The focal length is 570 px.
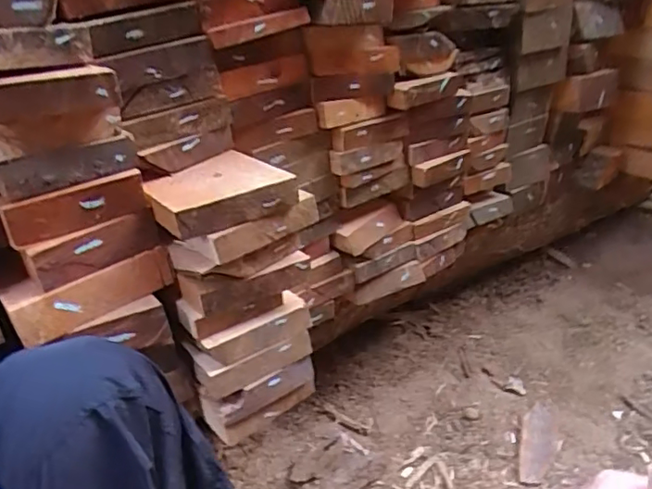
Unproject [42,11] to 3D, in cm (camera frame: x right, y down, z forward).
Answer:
(-23.2, -19.1, 48.3)

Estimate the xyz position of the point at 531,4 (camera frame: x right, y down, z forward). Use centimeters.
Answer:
(31.4, -36.7, 86.6)

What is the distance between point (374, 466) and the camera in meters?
0.83

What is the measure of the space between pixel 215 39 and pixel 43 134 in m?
0.20

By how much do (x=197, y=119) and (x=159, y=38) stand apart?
9.0 centimetres

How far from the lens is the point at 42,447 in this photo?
31.9cm

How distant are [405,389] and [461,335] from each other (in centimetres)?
19.2

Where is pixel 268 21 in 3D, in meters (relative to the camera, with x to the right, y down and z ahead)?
(-0.060, -0.233, 0.606)

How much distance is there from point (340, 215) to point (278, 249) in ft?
0.72

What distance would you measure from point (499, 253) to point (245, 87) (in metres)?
0.74

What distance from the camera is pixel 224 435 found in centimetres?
60.1

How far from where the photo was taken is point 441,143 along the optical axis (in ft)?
2.80

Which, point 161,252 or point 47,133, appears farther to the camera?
point 161,252

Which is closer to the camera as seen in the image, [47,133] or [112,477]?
[112,477]

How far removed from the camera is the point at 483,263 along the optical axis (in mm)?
1164

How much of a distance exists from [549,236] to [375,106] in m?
0.67

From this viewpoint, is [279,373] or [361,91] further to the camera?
[361,91]

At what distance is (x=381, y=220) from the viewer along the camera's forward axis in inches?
32.97

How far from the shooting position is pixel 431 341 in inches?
42.44

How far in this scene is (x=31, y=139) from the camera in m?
0.48

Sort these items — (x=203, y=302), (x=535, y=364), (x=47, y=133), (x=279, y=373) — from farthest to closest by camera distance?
(x=535, y=364) → (x=279, y=373) → (x=203, y=302) → (x=47, y=133)

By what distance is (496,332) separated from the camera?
1101 millimetres

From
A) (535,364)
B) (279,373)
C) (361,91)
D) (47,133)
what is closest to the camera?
(47,133)
